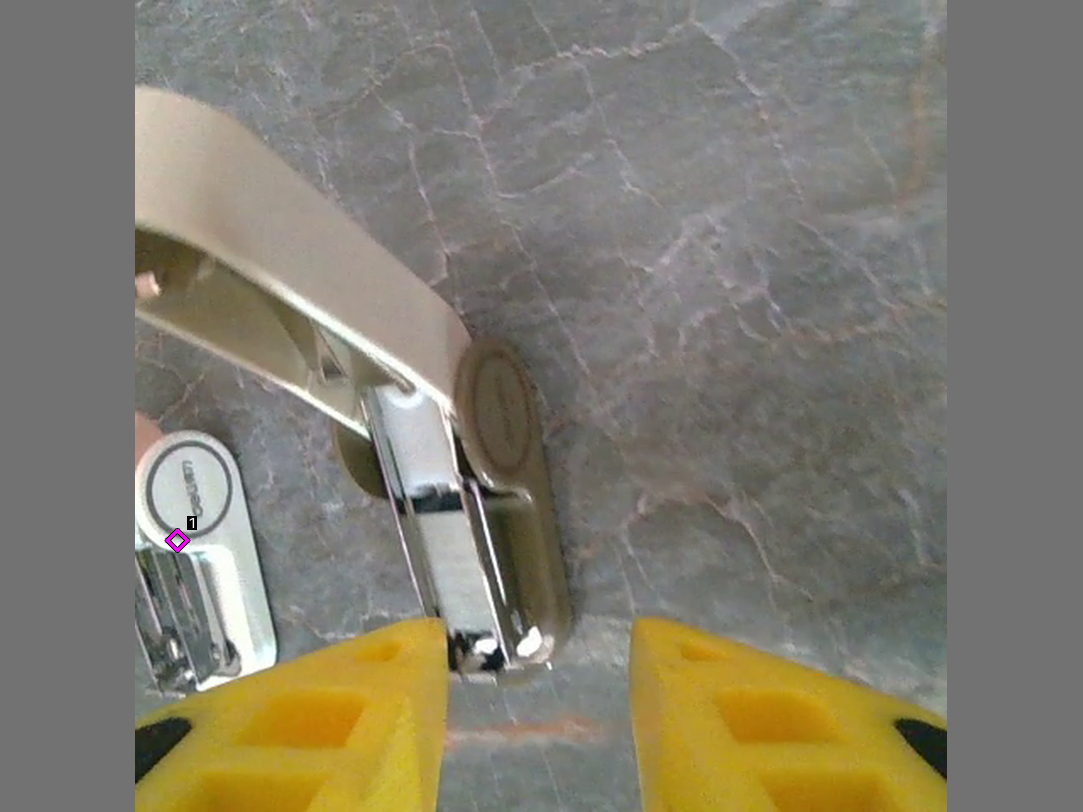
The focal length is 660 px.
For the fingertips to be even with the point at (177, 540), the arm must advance 0.042 m.
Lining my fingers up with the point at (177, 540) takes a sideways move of 0.076 m left.
